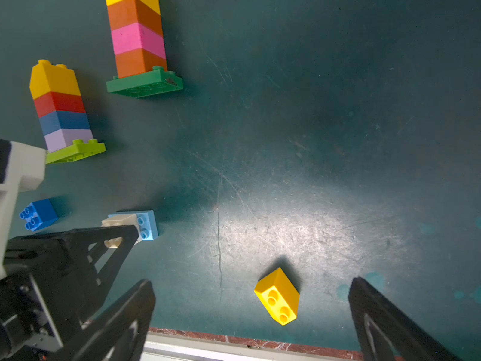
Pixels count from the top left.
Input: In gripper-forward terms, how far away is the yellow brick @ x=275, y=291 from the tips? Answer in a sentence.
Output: Counting only the direction the gripper points, the yellow brick @ x=275, y=291 is ahead of the jaw tips by 5.6 centimetres.
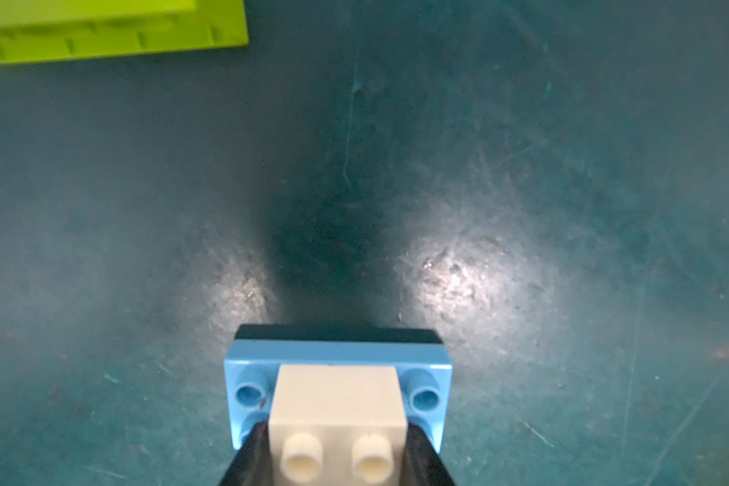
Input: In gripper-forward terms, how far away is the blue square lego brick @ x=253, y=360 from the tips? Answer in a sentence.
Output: Counting only the direction the gripper points, the blue square lego brick @ x=253, y=360 is ahead of the jaw tips by 0.6 centimetres.
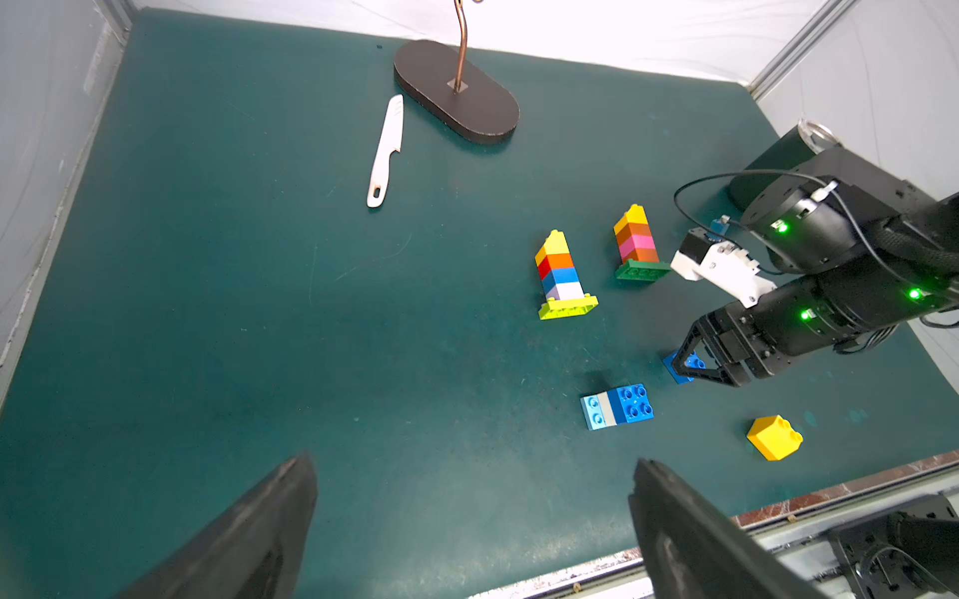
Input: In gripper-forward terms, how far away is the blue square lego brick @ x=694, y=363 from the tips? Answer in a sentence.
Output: Counting only the direction the gripper points, the blue square lego brick @ x=694, y=363 is ahead of the jaw tips by 24.4 centimetres.
